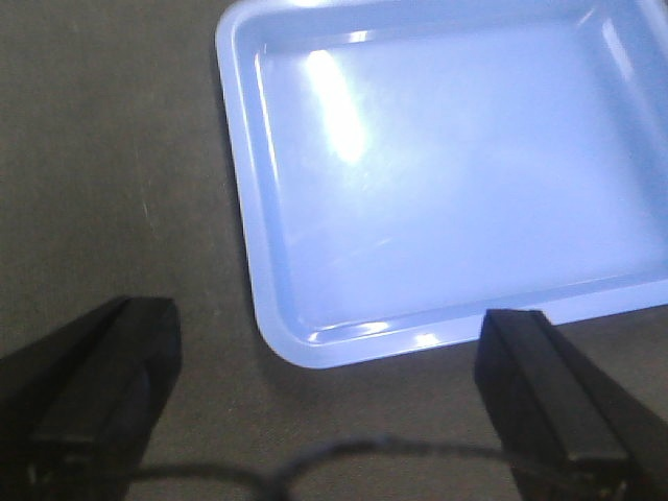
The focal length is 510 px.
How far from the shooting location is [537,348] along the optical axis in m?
0.093

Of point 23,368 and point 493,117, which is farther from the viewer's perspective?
point 493,117

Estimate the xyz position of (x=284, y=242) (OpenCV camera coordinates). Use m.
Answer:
(-0.025, 0.010, 0.337)

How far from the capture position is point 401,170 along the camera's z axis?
35.7 cm

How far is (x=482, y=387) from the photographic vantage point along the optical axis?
10.7 cm

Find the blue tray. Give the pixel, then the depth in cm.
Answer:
(438, 177), 35.6 cm

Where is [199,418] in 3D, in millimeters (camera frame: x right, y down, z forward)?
(-70, 109, 296)

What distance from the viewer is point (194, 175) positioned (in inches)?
13.81

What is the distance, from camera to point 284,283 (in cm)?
31.7

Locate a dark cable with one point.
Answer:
(347, 446)

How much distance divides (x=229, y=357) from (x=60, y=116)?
0.685 feet

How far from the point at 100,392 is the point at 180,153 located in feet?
0.962

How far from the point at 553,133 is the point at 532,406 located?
0.331m

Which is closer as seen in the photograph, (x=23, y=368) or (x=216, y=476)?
(x=23, y=368)

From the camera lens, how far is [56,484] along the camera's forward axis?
72mm

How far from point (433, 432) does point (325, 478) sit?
0.068 metres

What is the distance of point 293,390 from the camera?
1.003ft

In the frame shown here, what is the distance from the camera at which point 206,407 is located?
298 millimetres

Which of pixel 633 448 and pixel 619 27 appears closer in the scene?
pixel 633 448
